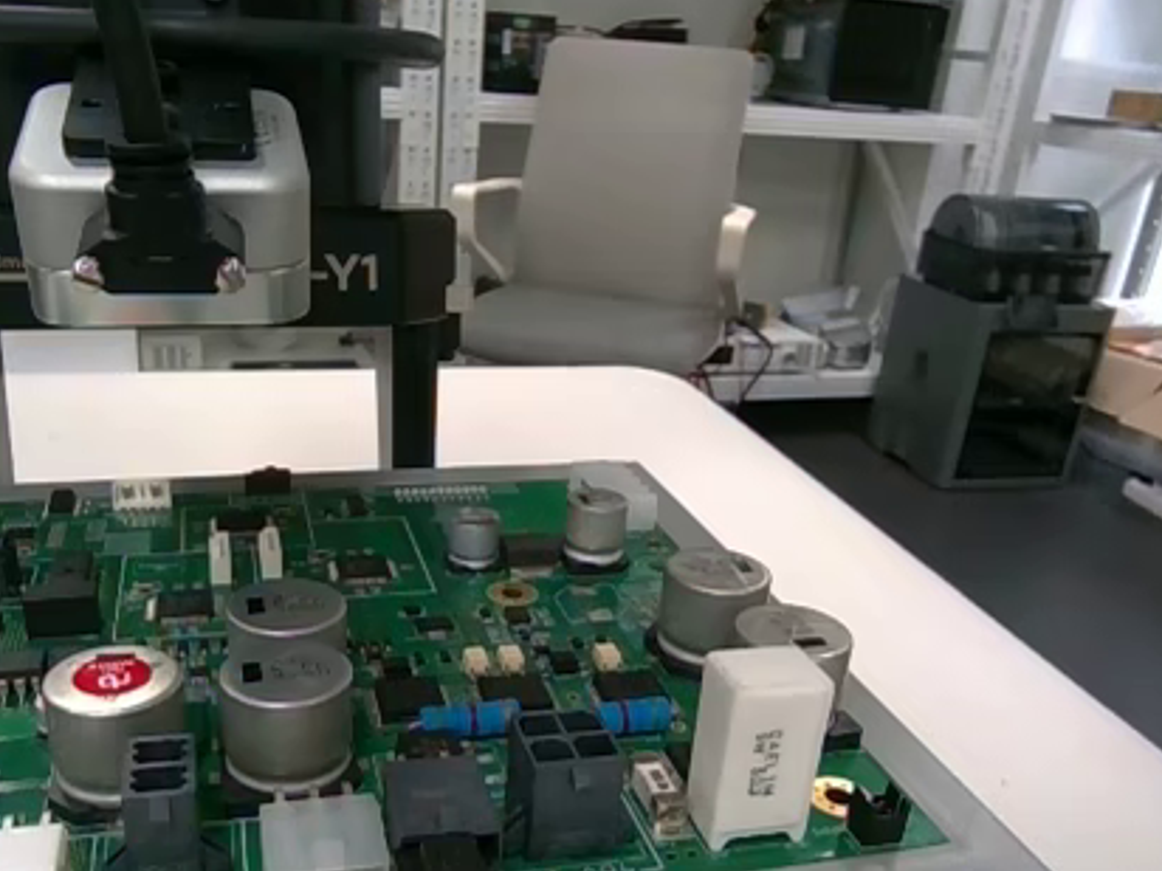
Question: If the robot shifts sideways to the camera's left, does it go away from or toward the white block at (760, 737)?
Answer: away from

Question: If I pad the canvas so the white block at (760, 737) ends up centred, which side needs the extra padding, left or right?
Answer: right

